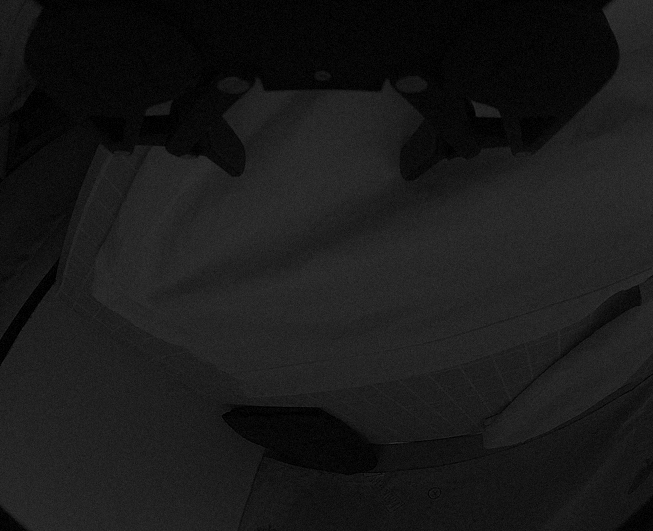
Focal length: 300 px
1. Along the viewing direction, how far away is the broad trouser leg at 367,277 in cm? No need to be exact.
22
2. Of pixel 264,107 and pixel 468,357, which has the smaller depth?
pixel 264,107
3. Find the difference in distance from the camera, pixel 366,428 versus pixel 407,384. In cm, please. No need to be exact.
17
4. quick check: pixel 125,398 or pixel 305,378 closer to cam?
pixel 305,378
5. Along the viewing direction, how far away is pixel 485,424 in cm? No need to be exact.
40
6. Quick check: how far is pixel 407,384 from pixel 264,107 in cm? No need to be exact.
34
